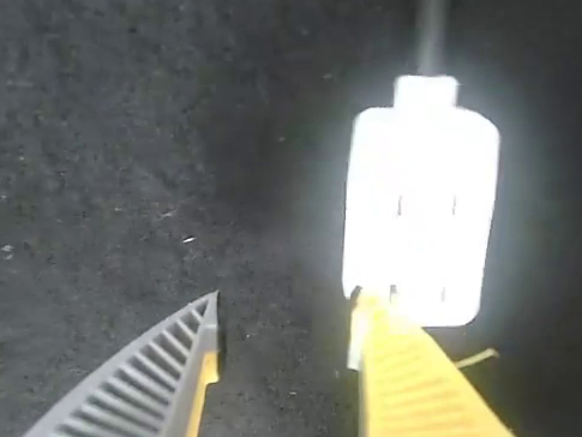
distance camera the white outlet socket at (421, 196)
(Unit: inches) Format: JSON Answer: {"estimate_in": 4.6}
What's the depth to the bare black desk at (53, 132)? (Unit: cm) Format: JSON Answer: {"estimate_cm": 12.6}
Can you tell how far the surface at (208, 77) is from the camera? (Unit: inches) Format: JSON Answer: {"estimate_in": 4.9}
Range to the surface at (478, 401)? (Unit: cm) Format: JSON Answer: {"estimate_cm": 9.2}
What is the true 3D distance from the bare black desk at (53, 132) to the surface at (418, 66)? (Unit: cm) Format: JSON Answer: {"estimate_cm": 8.5}
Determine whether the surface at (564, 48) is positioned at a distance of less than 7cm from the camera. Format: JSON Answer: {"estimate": false}
